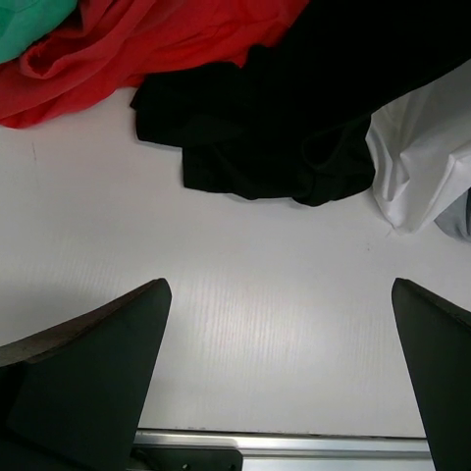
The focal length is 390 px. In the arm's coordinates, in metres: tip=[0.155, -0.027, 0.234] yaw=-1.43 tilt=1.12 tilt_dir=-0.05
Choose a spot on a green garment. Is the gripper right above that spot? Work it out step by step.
Green garment: at (3, 26)
Spot straight below the gripper: (193, 304)
Gap right in the picture ≈ -0.143 m
Gap up in the picture ≈ 0.170 m
Picture right, in the arm's axes = (cos(yaw), sin(yaw)) = (cos(-1.43), sin(-1.43)) = (0.140, -0.990)
Picture up, in the arm's axes = (-sin(yaw), cos(yaw)) = (0.990, 0.140)
Move = gap right · picture right + gap up · picture up = -0.143 · (0.140, -0.990) + 0.170 · (0.990, 0.140) = (0.148, 0.165) m
New position = tip + move = (0.155, -0.027) + (0.148, 0.165) = (0.303, 0.138) m
Length of the move = √(0.148² + 0.165²) = 0.222 m
Lined up (within 0.02 m)? 0.222 ≥ 0.02, so no
